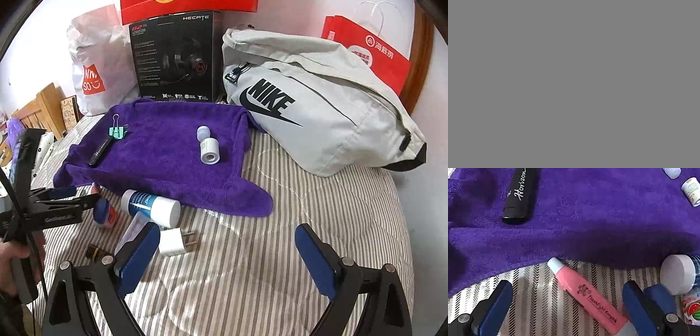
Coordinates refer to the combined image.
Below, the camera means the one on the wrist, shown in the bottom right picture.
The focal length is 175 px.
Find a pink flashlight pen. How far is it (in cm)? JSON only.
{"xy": [590, 298], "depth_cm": 11.9}
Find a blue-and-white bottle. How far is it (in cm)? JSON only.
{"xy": [695, 272], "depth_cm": 11.3}
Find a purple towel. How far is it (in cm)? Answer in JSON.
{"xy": [599, 198], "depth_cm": 17.4}
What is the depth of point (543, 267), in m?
0.138
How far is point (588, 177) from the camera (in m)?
0.188
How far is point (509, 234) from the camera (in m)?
0.107
